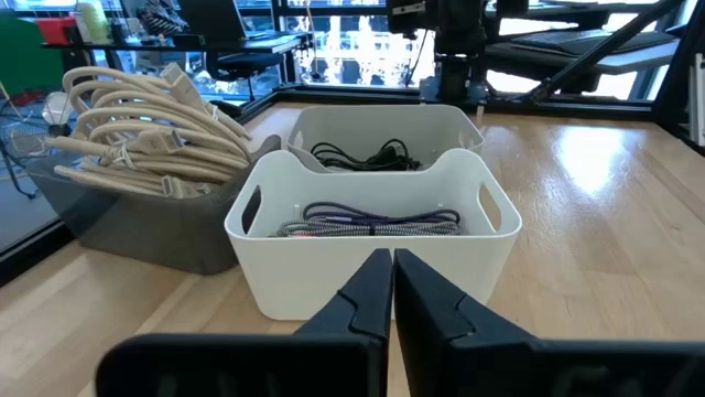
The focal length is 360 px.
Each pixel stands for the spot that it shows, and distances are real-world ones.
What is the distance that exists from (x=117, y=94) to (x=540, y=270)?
1.259 feet

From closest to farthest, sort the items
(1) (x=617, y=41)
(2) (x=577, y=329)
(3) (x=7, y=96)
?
(2) (x=577, y=329) → (1) (x=617, y=41) → (3) (x=7, y=96)

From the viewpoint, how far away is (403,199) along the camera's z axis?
1.133 feet

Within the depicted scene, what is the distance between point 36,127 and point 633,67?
9.440 feet

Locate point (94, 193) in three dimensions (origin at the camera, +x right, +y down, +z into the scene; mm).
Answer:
(-217, -7, 293)

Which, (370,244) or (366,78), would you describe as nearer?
(370,244)

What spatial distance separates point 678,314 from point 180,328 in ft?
1.219

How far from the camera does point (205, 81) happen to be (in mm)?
3157

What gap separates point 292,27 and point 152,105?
3.470 metres

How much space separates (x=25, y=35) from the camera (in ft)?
7.496

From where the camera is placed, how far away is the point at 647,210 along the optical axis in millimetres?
386

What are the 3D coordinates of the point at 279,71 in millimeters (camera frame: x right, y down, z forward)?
(-518, -884, 2404)

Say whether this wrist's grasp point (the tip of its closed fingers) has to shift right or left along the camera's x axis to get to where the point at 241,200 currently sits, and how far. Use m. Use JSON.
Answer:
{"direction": "left", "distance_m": 0.095}

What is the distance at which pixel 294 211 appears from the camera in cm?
35.4

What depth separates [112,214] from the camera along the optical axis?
0.300 metres

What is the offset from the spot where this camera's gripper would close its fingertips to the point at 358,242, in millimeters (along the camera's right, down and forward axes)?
(-8, 5, 108)

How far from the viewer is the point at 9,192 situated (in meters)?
2.135

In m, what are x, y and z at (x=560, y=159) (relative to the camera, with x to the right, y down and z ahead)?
(0.289, -0.060, 0.501)

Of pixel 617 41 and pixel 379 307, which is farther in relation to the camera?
pixel 617 41

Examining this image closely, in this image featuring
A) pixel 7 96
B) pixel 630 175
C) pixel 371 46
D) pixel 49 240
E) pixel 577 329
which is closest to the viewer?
pixel 577 329

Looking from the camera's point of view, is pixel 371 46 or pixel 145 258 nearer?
pixel 145 258

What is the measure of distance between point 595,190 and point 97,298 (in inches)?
20.73

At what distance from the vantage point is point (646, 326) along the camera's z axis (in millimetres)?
256

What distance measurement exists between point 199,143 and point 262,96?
1.564 feet

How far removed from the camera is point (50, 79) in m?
2.416

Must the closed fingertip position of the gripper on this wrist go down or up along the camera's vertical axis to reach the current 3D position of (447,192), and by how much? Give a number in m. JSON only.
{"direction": "up", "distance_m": 0.028}

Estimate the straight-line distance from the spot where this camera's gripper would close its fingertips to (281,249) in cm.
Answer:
12.6
